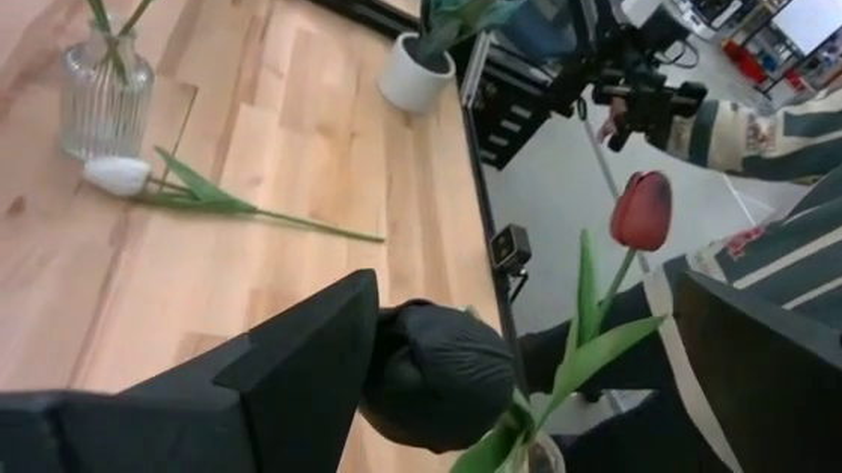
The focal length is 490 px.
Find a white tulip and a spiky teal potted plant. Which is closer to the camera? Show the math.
White tulip: at (116, 173), depth ≈ 40.5 cm
Spiky teal potted plant: at (461, 12), depth ≈ 60.9 cm
Comparison: 40.5 < 60.9
Answer: white tulip
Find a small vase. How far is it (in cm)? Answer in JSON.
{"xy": [107, 83], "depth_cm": 38.5}
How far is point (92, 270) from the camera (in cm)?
37.2
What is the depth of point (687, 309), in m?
0.100
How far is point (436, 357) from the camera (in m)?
0.106
